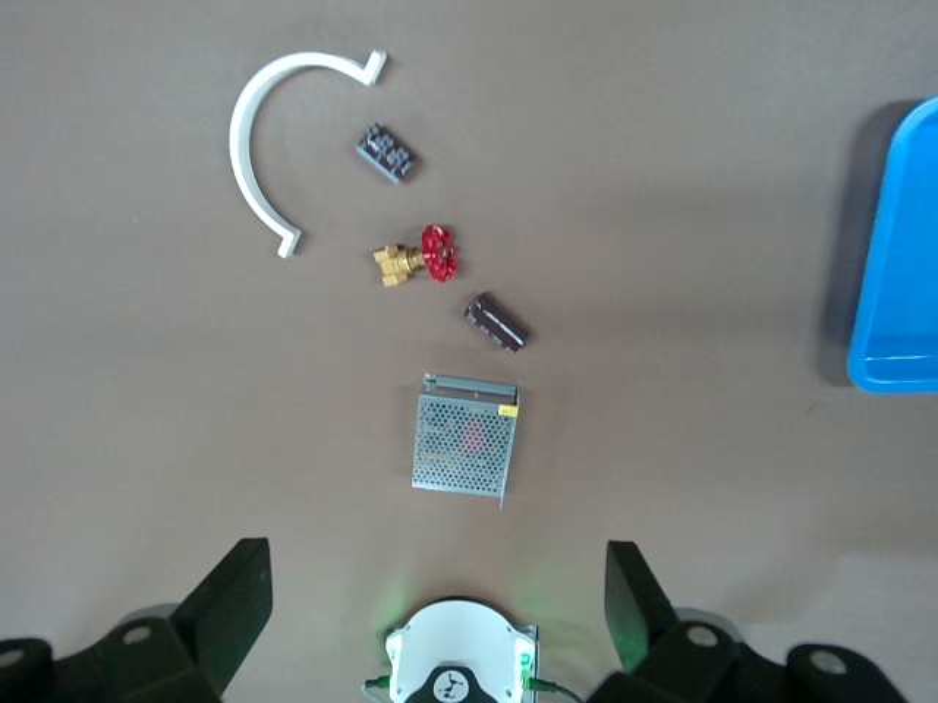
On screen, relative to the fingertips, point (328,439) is higher.
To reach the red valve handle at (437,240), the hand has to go left.
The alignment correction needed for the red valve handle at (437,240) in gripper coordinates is 2 centimeters left and 14 centimeters up.
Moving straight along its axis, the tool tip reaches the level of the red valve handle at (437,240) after 36 centimeters.
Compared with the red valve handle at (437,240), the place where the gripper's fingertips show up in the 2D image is lower.
